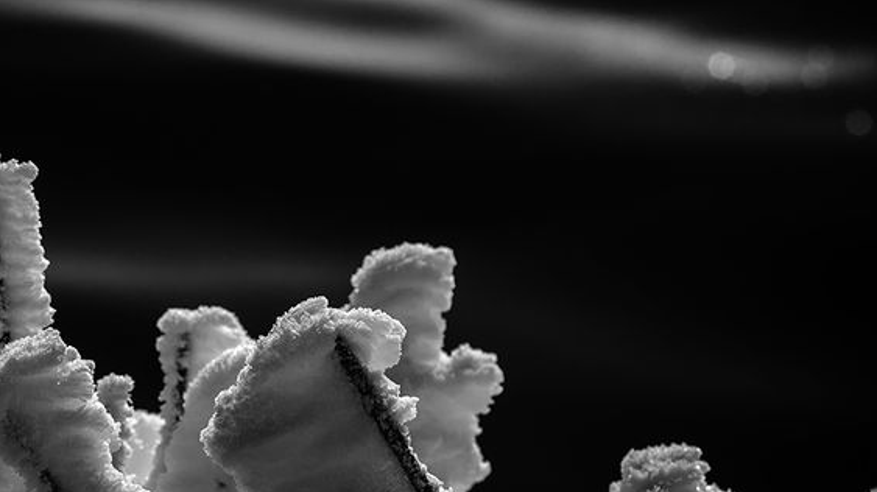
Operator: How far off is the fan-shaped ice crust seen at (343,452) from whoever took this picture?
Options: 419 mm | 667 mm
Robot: 419 mm
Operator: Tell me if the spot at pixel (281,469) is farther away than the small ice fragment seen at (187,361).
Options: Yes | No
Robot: No
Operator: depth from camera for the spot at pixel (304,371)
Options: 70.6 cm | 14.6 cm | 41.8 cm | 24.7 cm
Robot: 41.8 cm
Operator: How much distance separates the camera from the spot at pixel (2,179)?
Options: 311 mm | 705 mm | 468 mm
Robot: 468 mm
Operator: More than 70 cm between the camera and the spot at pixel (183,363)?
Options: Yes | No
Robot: No
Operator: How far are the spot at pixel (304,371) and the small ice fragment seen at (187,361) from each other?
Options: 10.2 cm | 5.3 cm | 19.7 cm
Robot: 10.2 cm
